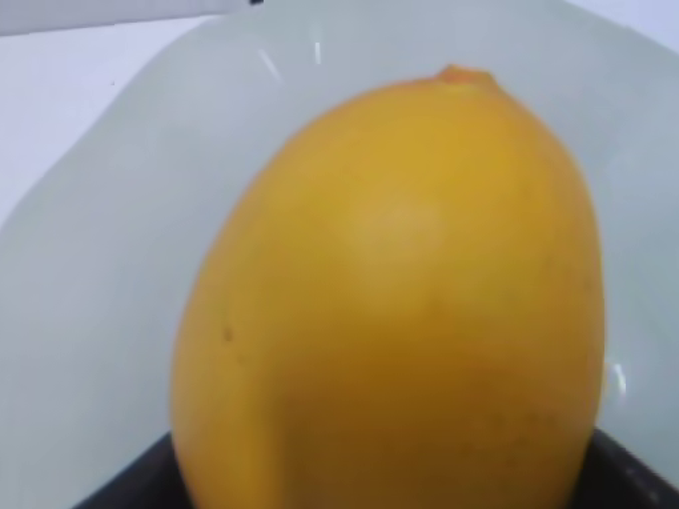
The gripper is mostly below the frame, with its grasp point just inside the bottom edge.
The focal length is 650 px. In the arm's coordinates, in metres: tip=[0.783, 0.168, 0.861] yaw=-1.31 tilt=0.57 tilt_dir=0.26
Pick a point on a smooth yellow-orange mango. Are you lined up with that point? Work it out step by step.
Smooth yellow-orange mango: pixel (389, 360)
Spot straight below the gripper: (385, 490)
Error right in the image ≈ -0.001 m
Error up in the image ≈ 0.019 m
Image right, in the arm's axes = (cos(yaw), sin(yaw)) = (cos(-1.31), sin(-1.31)) = (0.258, -0.966)
Image up, in the arm's axes = (-sin(yaw), cos(yaw)) = (0.966, 0.258)
Move = error right · image right + error up · image up = -0.001 · (0.258, -0.966) + 0.019 · (0.966, 0.258) = (0.018, 0.006) m
Target = tip + move = (0.783, 0.168) + (0.018, 0.006) = (0.801, 0.174) m
Length of the move = √(0.018² + 0.006²) = 0.019 m
Lined up (within 0.02 m)? 0.019 < 0.02, so yes
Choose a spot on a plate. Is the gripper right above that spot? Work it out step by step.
Plate: pixel (64, 307)
Spot straight below the gripper: (385, 490)
Error right in the image ≈ -0.082 m
Error up in the image ≈ 0.042 m
Image right, in the arm's axes = (cos(yaw), sin(yaw)) = (cos(-1.31), sin(-1.31)) = (0.258, -0.966)
Image up, in the arm's axes = (-sin(yaw), cos(yaw)) = (0.966, 0.258)
Move = error right · image right + error up · image up = -0.082 · (0.258, -0.966) + 0.042 · (0.966, 0.258) = (0.019, 0.090) m
Target = tip + move = (0.783, 0.168) + (0.019, 0.090) = (0.802, 0.258) m
Length of the move = √(0.019² + 0.090²) = 0.092 m
Lined up (within 0.02 m)? 0.092 ≥ 0.02, so no
